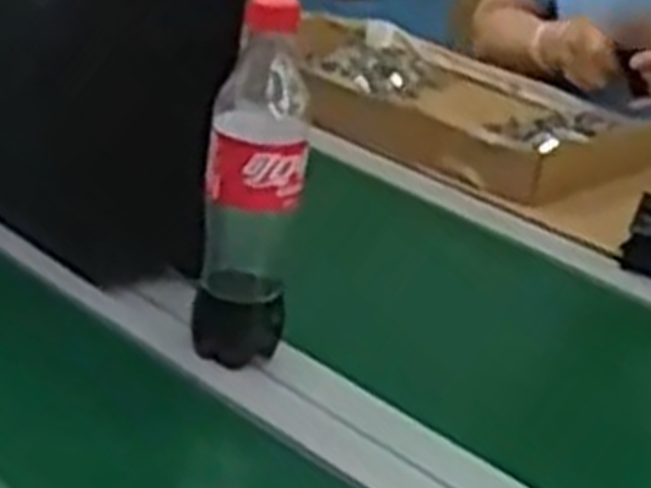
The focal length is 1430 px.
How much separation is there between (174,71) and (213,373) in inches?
10.04

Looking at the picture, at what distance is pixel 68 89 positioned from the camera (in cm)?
105.5

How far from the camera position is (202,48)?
1.051 m

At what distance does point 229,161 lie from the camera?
892 mm

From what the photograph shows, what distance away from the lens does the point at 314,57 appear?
1.536 m

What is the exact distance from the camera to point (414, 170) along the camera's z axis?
1302 millimetres

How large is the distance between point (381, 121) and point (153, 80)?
0.271 metres

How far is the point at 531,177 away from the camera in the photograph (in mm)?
1290

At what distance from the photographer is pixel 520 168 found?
129.2 centimetres

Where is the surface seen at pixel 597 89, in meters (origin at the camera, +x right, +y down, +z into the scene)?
(0.276, -0.157, 1.484)

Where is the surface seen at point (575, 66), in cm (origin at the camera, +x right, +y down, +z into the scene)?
(25.3, -18.0, 147.5)

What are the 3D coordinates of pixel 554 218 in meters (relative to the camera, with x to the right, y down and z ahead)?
(0.201, -0.022, 1.279)

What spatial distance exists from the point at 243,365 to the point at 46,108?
0.874ft

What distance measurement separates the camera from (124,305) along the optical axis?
3.297 ft

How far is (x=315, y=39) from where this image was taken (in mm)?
1588

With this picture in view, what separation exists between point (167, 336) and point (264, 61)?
0.687 feet

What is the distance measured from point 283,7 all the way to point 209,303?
0.205m
